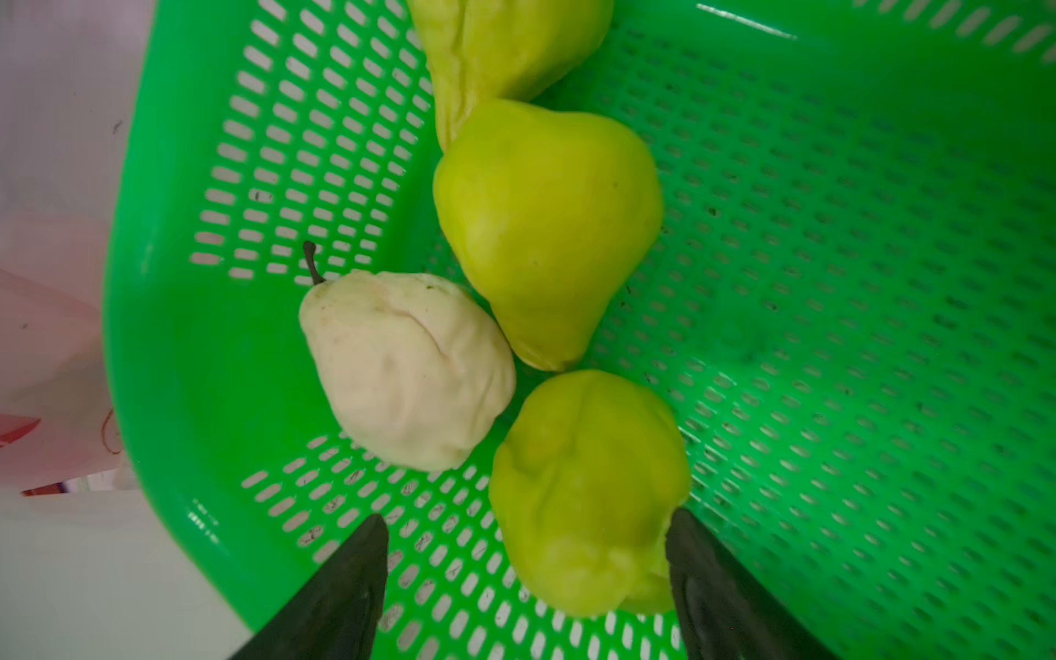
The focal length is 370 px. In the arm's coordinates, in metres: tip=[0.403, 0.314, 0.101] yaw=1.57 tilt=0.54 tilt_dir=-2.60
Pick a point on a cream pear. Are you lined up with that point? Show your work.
Cream pear: pixel (406, 371)
Going straight down, the gripper lands at: (540, 505)
Error right in the image ≈ -0.046 m
Error up in the image ≈ 0.036 m
Image right, in the arm's axes = (cos(yaw), sin(yaw)) = (cos(1.57), sin(1.57)) = (0.001, 1.000)
Image up, in the arm's axes = (-sin(yaw), cos(yaw)) = (-1.000, 0.001)
Move = error right * image right + error up * image up = -0.046 * (0.001, 1.000) + 0.036 * (-1.000, 0.001) = (-0.036, -0.046) m
Goal = tip + move = (0.403, 0.314) + (-0.036, -0.046) = (0.367, 0.268) m
Length of the move = sqrt((-0.036)^2 + (-0.046)^2) = 0.058 m
Lined up (within 0.02 m)? 0.058 >= 0.02, so no
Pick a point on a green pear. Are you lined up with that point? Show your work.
Green pear: pixel (588, 491)
Going straight down, the gripper lands at: (540, 505)
Error right in the image ≈ 0.014 m
Error up in the image ≈ 0.006 m
Image right, in the arm's axes = (cos(yaw), sin(yaw)) = (cos(1.57), sin(1.57)) = (0.001, 1.000)
Image up, in the arm's axes = (-sin(yaw), cos(yaw)) = (-1.000, 0.001)
Move = error right * image right + error up * image up = 0.014 * (0.001, 1.000) + 0.006 * (-1.000, 0.001) = (-0.006, 0.014) m
Goal = tip + move = (0.403, 0.314) + (-0.006, 0.014) = (0.397, 0.328) m
Length of the move = sqrt((-0.006)^2 + 0.014^2) = 0.015 m
Lined up (within 0.02 m)? 0.015 < 0.02, so yes
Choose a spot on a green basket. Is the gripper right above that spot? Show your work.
Green basket: pixel (171, 344)
Going straight down, the gripper lands at: (540, 505)
Error right in the image ≈ -0.129 m
Error up in the image ≈ 0.043 m
Image right, in the arm's axes = (cos(yaw), sin(yaw)) = (cos(1.57), sin(1.57)) = (0.001, 1.000)
Image up, in the arm's axes = (-sin(yaw), cos(yaw)) = (-1.000, 0.001)
Move = error right * image right + error up * image up = -0.129 * (0.001, 1.000) + 0.043 * (-1.000, 0.001) = (-0.043, -0.129) m
Goal = tip + move = (0.403, 0.314) + (-0.043, -0.129) = (0.360, 0.185) m
Length of the move = sqrt((-0.043)^2 + (-0.129)^2) = 0.136 m
Lined up (within 0.02 m)? 0.136 >= 0.02, so no
